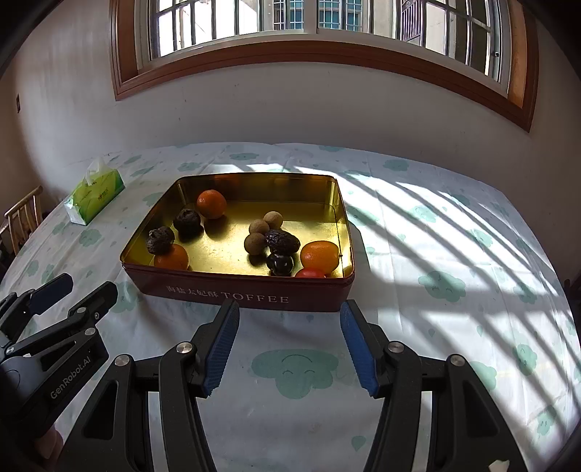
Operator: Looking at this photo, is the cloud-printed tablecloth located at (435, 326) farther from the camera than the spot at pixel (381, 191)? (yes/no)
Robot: no
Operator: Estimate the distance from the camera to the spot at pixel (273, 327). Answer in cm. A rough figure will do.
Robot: about 19 cm
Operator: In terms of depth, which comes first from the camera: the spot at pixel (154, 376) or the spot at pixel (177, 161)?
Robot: the spot at pixel (154, 376)
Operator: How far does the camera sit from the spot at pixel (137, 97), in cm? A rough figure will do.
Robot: about 56 cm
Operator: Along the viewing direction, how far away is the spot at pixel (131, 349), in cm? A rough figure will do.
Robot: about 16 cm
